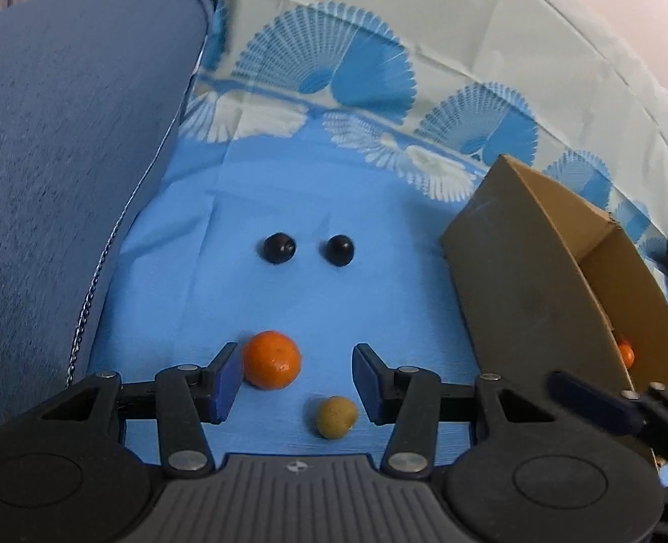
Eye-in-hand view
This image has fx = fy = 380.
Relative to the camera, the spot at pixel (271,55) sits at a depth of 45.1cm.
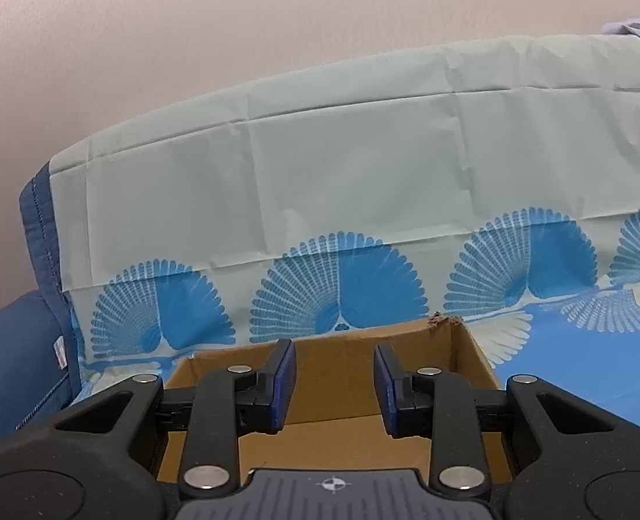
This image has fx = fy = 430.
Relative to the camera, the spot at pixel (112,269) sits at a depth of 67.0cm.
